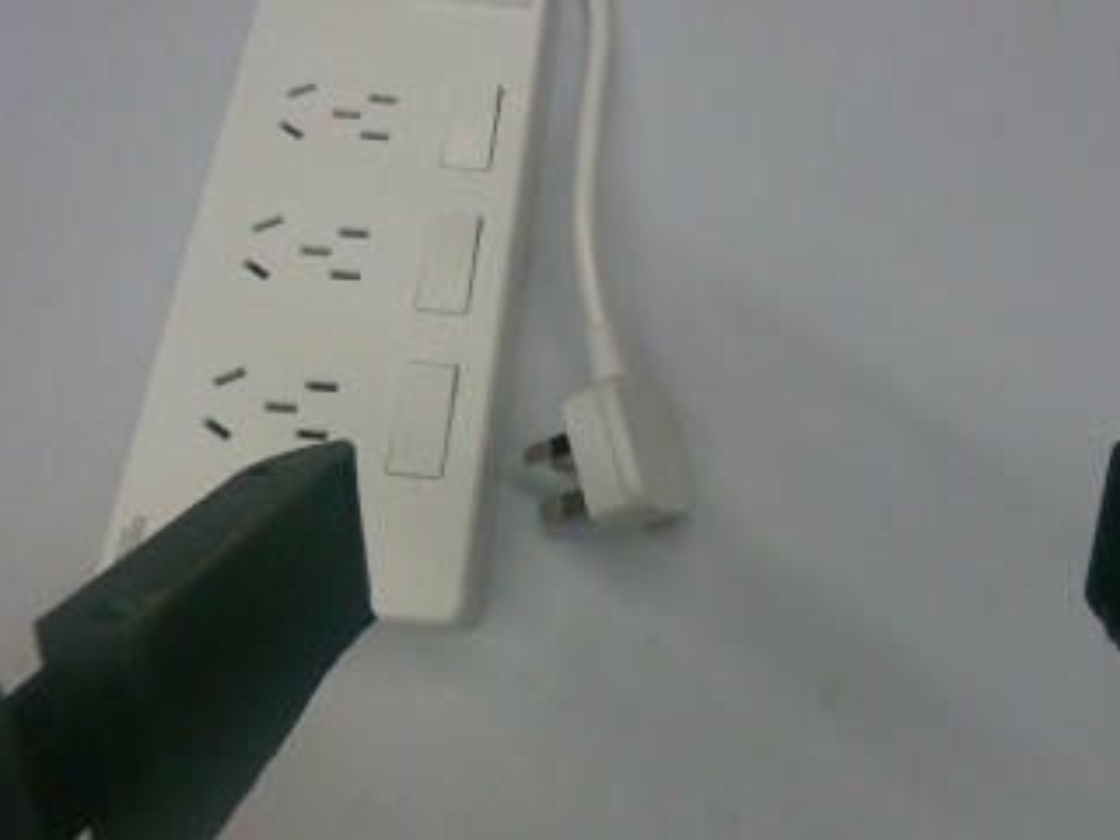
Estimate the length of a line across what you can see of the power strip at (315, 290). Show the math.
True span ≈ 8.7 cm
Edge pixels: (183, 273), (516, 316)
Span in pixels = √((516 - 183)² + (316 - 273)²) = 336 px
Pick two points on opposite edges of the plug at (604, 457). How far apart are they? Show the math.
True span ≈ 3.4 cm
Edge pixels: (585, 391), (624, 525)
Span in pixels = √((624 - 585)² + (525 - 391)²) = 140 px
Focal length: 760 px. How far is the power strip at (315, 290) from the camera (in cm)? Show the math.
Distance from the camera = focal length · true span / span in pixels = 760 · 8.7 / 336 = 19.7 cm
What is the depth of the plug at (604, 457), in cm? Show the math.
Distance from the camera = focal length · true span / span in pixels = 760 · 3.4 / 140 = 18.5 cm
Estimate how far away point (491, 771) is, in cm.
18.9
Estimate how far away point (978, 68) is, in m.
0.27
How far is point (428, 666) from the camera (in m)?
0.20
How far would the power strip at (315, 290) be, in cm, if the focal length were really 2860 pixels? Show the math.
Distance from the camera = focal length · true span / span in pixels = 2860 · 8.7 / 336 = 74.1 cm
